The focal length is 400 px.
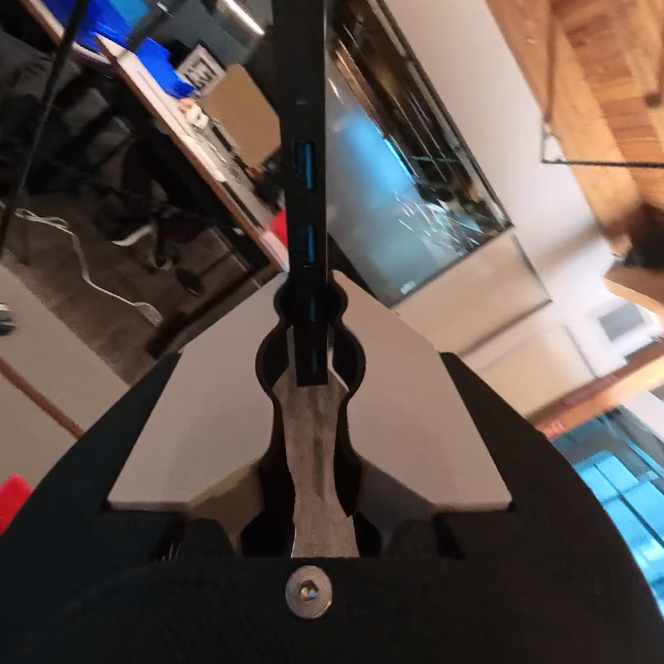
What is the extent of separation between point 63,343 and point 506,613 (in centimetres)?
87.0

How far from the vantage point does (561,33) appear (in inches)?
128.52

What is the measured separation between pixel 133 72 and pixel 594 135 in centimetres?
376.7

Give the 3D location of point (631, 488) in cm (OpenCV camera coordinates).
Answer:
(333.7, 174.9, 487.2)

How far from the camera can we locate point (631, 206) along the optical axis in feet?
12.696

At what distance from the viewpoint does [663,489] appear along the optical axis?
459.9 centimetres

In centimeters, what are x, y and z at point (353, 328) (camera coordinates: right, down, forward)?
(0.5, -0.1, 10.4)

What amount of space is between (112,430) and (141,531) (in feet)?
0.075

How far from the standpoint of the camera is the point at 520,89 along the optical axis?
350.6 cm

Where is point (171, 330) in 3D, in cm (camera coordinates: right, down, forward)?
(-91.8, -1.6, 223.2)

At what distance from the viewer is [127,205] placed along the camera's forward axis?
2418 millimetres

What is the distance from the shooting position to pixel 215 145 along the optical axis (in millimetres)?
2051

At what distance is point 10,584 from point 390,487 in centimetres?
5.6

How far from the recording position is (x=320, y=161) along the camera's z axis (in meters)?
0.095

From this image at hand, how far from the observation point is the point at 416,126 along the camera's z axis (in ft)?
12.116

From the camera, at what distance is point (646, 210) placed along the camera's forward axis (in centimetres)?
388.4
